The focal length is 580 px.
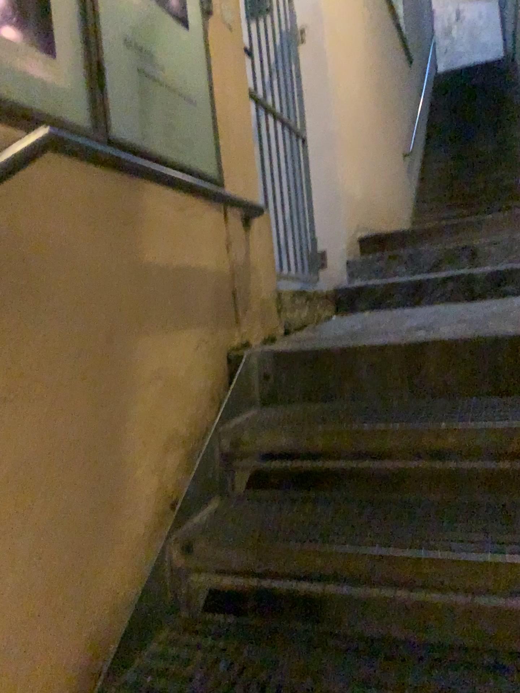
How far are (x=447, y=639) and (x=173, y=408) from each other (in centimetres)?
81

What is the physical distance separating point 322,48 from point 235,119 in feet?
6.26

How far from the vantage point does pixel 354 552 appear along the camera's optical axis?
3.74 feet

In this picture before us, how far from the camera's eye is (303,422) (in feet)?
4.97

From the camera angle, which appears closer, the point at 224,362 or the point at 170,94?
the point at 170,94

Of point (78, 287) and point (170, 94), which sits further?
point (170, 94)

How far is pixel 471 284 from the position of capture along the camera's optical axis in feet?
9.72

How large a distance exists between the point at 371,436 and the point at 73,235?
798 mm

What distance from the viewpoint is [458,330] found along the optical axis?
2.18 m

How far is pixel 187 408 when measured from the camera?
159cm

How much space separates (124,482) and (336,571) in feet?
1.60

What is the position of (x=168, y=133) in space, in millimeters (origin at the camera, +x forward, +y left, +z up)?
(1601, 252, 571)

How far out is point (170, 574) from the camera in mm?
1234

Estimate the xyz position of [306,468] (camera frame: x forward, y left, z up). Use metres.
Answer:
(1.44, -0.12, -0.32)

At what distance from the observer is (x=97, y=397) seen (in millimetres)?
1212

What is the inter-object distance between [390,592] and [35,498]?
2.22 feet

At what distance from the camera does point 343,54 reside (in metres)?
4.22

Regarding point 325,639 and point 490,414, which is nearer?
point 325,639

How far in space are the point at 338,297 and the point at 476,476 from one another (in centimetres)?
192

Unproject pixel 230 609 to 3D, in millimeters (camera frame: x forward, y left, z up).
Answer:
(1503, 74, -703)

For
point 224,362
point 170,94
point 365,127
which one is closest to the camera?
point 170,94

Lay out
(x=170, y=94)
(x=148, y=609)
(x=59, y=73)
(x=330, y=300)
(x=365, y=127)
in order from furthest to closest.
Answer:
(x=365, y=127)
(x=330, y=300)
(x=170, y=94)
(x=59, y=73)
(x=148, y=609)

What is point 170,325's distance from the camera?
1538 mm
